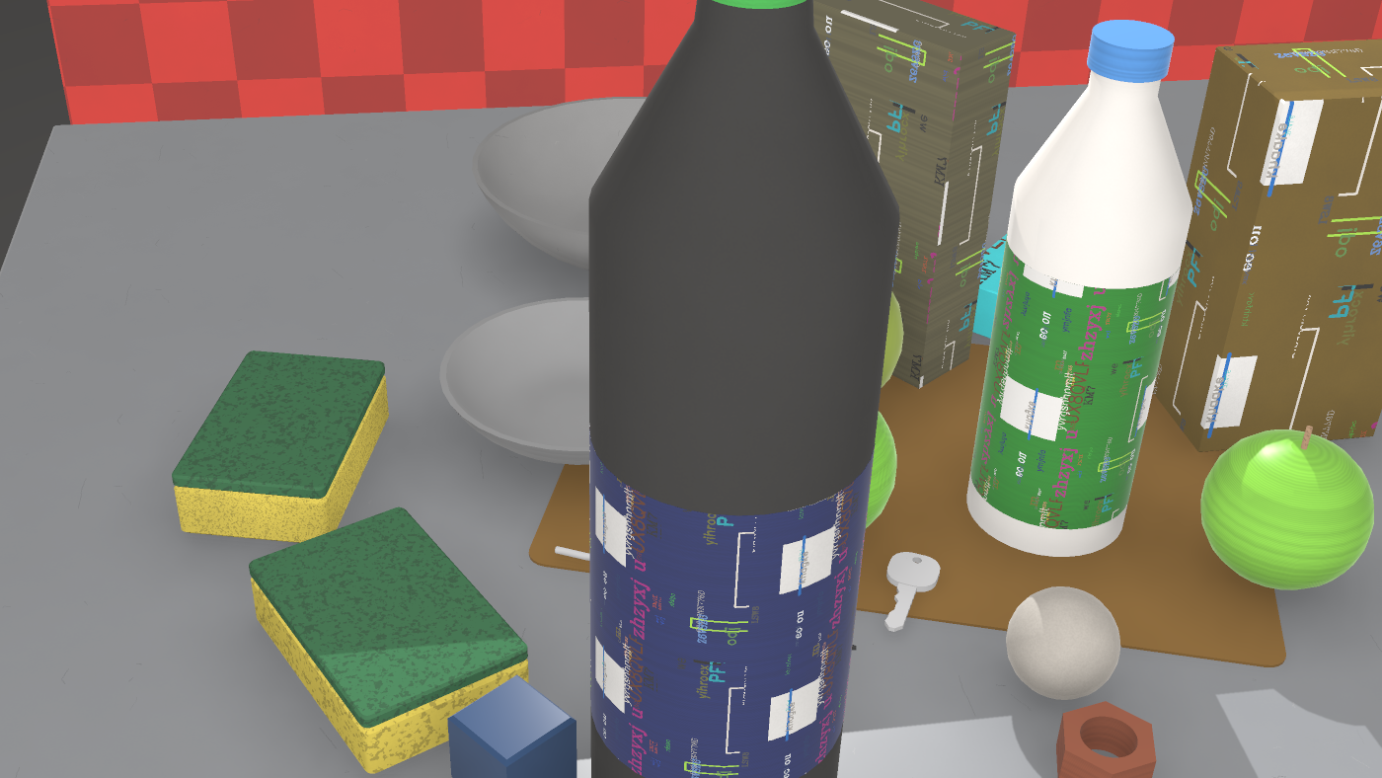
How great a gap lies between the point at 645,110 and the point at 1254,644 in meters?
0.37

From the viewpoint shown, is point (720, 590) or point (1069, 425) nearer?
point (720, 590)

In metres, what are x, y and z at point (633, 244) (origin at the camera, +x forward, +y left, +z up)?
(0.437, 0.015, 0.039)

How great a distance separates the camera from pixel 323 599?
2.042 feet

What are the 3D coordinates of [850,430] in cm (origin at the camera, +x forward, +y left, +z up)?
(47.1, -4.6, -1.2)

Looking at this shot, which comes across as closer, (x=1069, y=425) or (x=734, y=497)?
(x=734, y=497)

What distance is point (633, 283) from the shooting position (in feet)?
1.45

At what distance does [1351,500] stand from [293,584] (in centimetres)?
41.9

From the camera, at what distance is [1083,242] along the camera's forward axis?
24.50 inches

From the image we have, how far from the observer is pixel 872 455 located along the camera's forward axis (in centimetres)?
49.7

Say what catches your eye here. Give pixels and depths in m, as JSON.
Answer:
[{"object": "ball", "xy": [1063, 643], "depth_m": 0.606}, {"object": "key", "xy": [909, 582], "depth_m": 0.681}]

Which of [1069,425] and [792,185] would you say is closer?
[792,185]

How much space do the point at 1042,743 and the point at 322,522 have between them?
12.04 inches

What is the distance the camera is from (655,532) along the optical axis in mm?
481

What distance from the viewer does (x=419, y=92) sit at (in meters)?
1.17

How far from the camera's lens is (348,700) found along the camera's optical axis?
57.9 cm

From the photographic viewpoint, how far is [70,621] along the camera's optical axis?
0.65 m

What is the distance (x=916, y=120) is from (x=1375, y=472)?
271 mm
